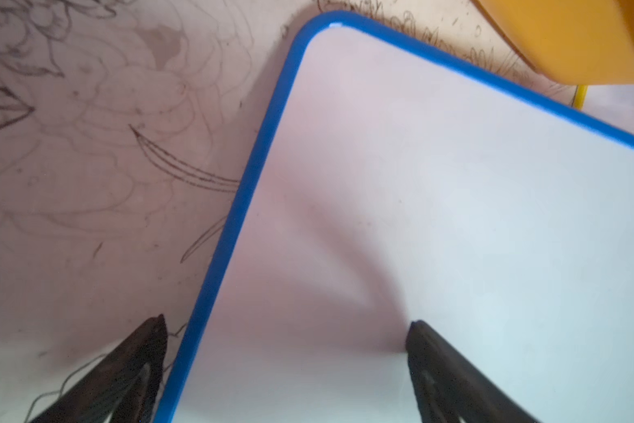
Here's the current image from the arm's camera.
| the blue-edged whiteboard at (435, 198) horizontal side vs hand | right |
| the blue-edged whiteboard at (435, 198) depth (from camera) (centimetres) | 10 |
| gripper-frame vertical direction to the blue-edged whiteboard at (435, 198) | up |
